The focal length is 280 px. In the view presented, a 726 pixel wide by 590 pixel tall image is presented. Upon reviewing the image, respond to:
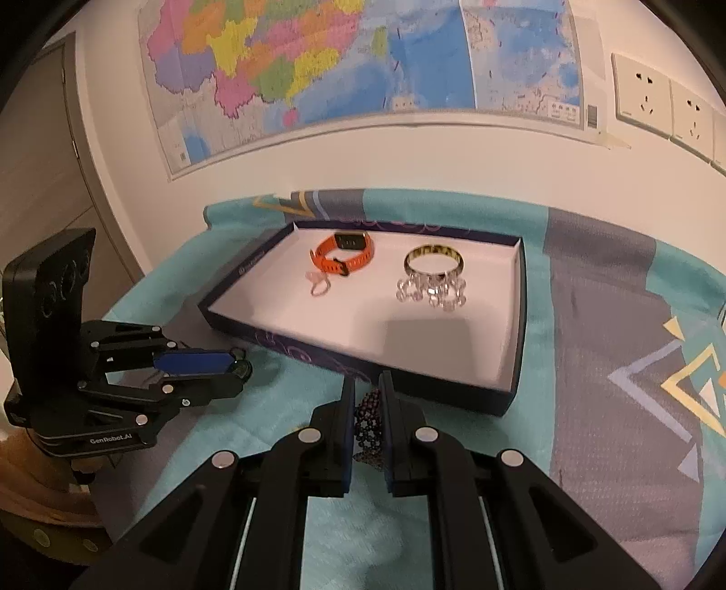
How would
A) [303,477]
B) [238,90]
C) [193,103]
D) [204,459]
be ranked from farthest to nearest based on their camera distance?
[193,103] > [238,90] > [204,459] > [303,477]

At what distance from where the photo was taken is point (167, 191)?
0.639 meters

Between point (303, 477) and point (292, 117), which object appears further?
point (292, 117)

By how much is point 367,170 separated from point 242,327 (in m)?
0.283

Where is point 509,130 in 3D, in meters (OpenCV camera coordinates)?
(0.169, -0.216, 0.241)

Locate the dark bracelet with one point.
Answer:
(369, 429)

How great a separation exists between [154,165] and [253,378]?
845 millimetres

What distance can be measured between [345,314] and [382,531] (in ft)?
0.596

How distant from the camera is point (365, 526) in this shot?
0.402 feet

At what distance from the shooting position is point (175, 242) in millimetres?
813

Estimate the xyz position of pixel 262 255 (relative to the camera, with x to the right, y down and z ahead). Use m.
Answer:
(-0.131, -0.074, 0.332)

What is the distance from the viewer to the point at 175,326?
0.957 feet

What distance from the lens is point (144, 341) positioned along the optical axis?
0.500 feet

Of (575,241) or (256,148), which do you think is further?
(256,148)

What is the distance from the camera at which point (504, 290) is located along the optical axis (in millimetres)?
239

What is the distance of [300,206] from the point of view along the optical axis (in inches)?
17.29

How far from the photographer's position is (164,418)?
0.375 ft

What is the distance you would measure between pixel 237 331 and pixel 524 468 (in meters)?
0.249
